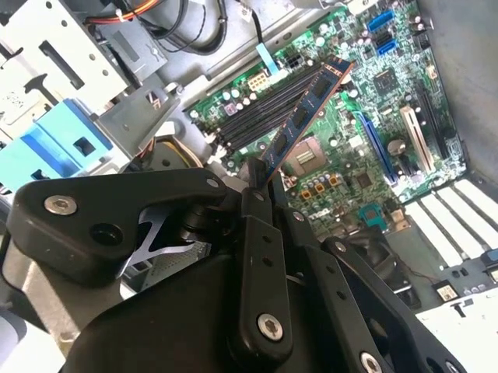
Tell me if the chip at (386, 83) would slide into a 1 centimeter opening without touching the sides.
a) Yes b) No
b) No
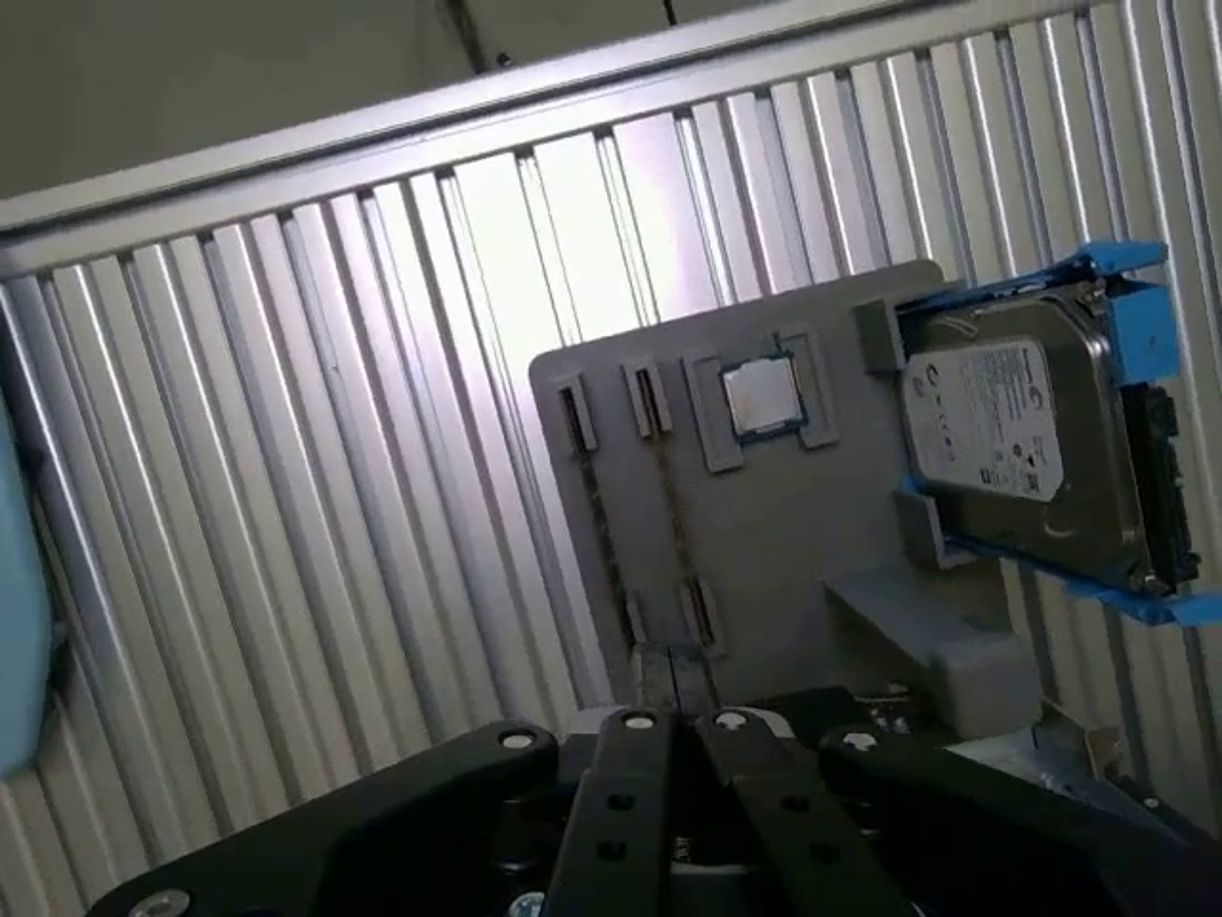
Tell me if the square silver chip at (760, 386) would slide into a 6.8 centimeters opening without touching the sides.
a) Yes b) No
a) Yes
